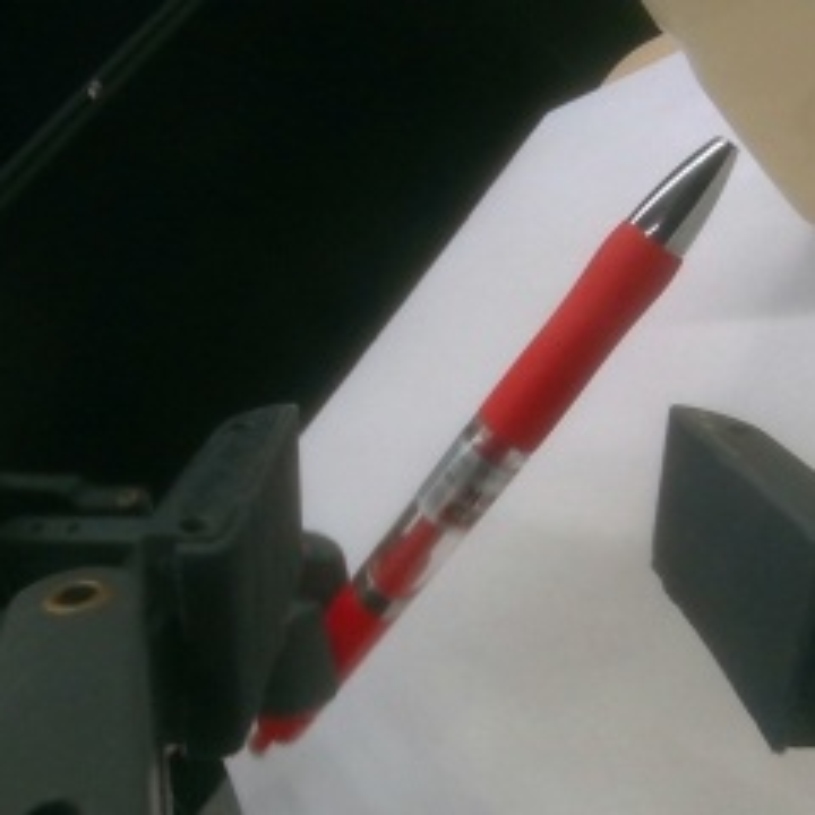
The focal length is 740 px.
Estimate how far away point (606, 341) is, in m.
0.11
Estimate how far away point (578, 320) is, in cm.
11.3
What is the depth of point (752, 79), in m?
0.21
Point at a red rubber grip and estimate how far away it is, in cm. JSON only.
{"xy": [633, 266], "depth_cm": 10.8}
